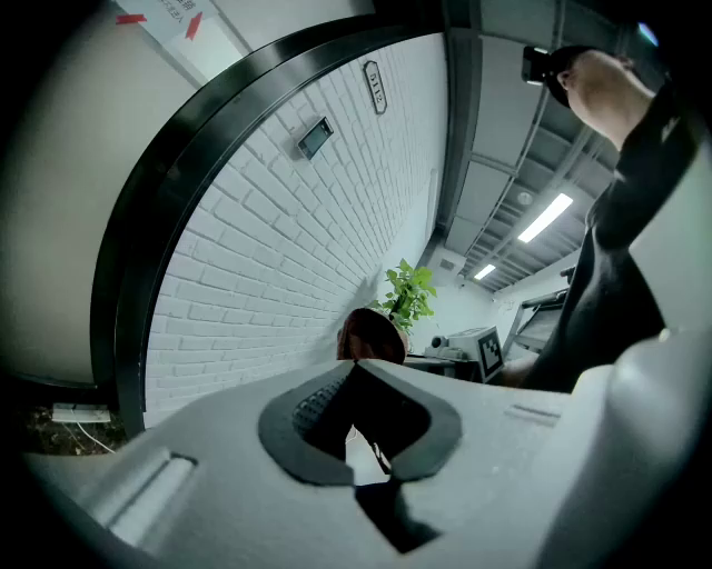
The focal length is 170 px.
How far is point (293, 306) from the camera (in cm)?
78.7
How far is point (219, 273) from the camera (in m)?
0.42
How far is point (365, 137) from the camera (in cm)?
63.2
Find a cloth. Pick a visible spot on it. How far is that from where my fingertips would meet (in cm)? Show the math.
Where the fingertips would meet: at (367, 360), depth ≈ 11.0 cm
Cloth: at (372, 335), depth ≈ 17.4 cm
Forward = object depth − fingertip depth = 17.4 − 11.0 = 6.4 cm
Right of the fingertips ≈ 0.9 cm
Down from the fingertips ≈ 0.2 cm
Straight-line distance = √(forward² + right² + down²) = √(6.4² + 0.9² + 0.2²) = 6.5 cm
